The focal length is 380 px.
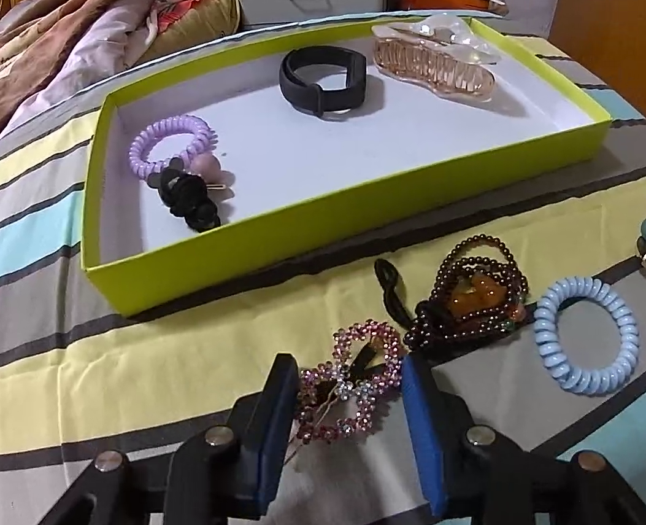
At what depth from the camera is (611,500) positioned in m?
0.048

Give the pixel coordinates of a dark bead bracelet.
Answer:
[473,299]

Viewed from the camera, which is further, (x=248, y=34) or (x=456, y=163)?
(x=248, y=34)

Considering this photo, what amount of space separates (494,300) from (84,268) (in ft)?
0.499

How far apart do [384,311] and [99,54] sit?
63.9 centimetres

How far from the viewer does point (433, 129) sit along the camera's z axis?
19.8cm

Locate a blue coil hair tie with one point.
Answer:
[587,336]

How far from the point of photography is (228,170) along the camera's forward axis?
185mm

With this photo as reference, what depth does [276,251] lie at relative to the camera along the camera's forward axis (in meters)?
0.145

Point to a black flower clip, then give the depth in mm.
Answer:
[191, 204], 155 mm

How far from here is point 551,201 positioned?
0.167 m

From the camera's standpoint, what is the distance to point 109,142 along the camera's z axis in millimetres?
183

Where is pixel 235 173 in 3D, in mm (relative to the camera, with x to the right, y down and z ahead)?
(-44, -45, 183)

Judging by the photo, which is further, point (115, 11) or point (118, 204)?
point (115, 11)

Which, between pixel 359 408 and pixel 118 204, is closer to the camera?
pixel 359 408

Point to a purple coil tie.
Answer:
[170,145]

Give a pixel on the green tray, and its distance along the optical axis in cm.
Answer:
[354,219], 14.8 cm

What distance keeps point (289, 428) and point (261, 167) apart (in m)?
0.131

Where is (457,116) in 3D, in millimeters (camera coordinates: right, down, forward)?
(81, -89, 206)

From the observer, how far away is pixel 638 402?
0.349 ft

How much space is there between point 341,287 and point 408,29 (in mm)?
193

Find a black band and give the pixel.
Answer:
(323, 84)

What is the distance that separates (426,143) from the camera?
191 millimetres
